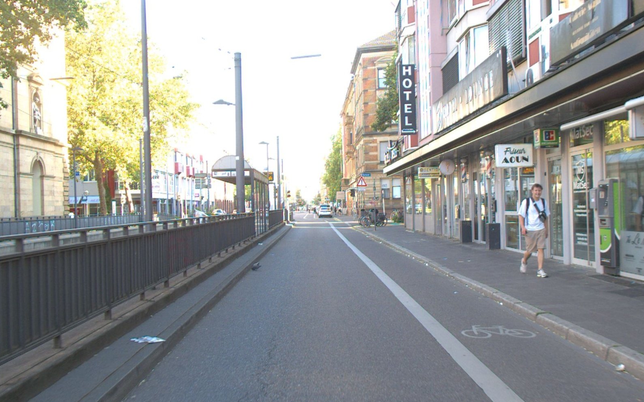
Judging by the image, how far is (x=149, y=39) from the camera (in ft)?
31.7

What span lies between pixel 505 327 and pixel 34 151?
4204 centimetres

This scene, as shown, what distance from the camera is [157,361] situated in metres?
6.41

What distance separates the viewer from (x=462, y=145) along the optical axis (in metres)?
19.9

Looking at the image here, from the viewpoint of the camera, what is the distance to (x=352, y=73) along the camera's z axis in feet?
261

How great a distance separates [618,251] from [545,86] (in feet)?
10.4

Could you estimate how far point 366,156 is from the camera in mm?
68551

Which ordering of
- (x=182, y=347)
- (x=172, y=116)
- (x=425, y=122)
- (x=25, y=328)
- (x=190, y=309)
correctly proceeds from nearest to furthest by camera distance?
(x=25, y=328), (x=182, y=347), (x=190, y=309), (x=425, y=122), (x=172, y=116)

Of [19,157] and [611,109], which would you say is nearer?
[611,109]

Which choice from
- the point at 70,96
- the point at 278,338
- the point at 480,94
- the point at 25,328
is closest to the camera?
the point at 25,328

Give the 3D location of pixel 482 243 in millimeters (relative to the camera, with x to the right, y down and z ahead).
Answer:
(5331, 1325, 21733)

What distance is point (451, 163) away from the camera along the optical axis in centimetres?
2451

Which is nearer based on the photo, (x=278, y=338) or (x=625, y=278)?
(x=278, y=338)

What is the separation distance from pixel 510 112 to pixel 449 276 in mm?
3704

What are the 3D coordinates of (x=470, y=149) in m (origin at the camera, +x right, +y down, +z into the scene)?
(5.13, -1.70, 22.65)

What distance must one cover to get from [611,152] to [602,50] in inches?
127

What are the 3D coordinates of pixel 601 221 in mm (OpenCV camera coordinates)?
(5266, 365, 12327)

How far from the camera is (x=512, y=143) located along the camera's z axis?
18079mm

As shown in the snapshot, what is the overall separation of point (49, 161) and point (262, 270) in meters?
35.5

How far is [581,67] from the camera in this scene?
415 inches

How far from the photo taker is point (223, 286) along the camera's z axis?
11717 mm

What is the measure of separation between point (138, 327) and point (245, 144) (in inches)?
627

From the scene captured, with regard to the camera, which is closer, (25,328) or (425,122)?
(25,328)
